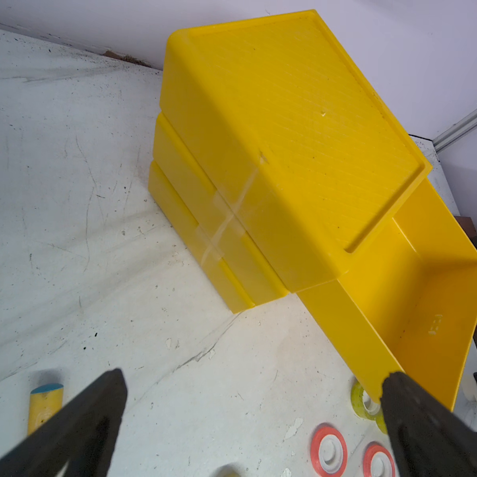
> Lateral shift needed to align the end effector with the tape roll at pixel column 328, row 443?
right 0.097 meters
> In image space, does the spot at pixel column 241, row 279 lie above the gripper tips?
yes
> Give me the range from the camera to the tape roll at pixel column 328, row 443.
0.364 meters
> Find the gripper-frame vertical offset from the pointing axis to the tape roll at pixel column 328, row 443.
down 0.313 meters
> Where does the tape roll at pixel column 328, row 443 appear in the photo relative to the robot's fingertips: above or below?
below
